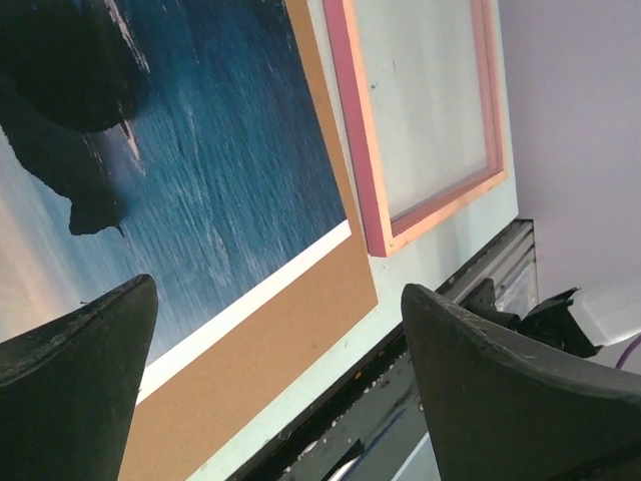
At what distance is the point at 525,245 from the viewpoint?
77.2cm

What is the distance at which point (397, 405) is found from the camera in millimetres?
480

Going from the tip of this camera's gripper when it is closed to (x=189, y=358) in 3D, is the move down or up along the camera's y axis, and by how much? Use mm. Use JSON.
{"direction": "down", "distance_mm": 61}

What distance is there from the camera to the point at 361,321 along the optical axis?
1.404 feet

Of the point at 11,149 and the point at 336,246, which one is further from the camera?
the point at 336,246

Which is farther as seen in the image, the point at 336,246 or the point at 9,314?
the point at 336,246

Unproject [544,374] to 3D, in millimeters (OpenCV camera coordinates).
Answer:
(38, 23, 76)

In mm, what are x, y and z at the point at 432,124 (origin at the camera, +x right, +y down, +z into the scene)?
(131, -138, 525)

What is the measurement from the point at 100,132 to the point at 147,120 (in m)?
0.031

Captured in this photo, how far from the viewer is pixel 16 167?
0.663ft

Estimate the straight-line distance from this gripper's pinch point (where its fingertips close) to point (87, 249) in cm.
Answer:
14.2

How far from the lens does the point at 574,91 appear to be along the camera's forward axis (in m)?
0.696

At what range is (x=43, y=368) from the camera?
7.6 cm

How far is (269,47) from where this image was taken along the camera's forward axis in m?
0.326

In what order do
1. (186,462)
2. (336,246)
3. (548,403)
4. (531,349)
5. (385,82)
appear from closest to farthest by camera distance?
1. (548,403)
2. (531,349)
3. (186,462)
4. (336,246)
5. (385,82)

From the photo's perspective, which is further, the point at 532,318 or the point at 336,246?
the point at 532,318

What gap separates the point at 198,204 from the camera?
28.4cm

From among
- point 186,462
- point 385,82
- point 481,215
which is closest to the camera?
point 186,462

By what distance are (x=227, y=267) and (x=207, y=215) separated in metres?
0.040

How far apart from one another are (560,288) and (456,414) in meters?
0.817

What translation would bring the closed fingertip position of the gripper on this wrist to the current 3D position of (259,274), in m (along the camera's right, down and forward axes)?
(-0.031, 0.007, 0.177)

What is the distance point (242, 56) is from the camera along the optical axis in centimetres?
30.6

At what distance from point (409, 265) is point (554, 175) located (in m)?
0.413

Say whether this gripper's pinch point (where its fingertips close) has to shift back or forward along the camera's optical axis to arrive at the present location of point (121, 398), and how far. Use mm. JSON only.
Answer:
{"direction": "back", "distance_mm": 34}

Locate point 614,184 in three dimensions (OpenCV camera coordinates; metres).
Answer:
(0.456, -0.087, 0.711)

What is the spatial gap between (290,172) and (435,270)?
27.2 centimetres

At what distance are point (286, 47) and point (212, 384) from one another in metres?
0.262
